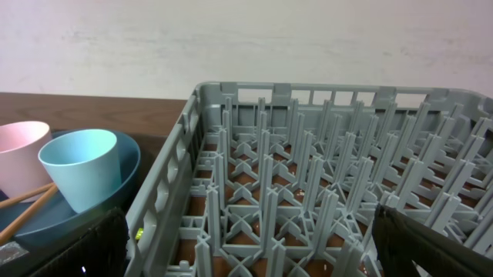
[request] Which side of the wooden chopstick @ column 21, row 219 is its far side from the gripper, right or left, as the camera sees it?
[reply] left
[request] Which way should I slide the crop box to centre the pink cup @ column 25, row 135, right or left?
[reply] left
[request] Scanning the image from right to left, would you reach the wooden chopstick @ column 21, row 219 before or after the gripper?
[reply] after
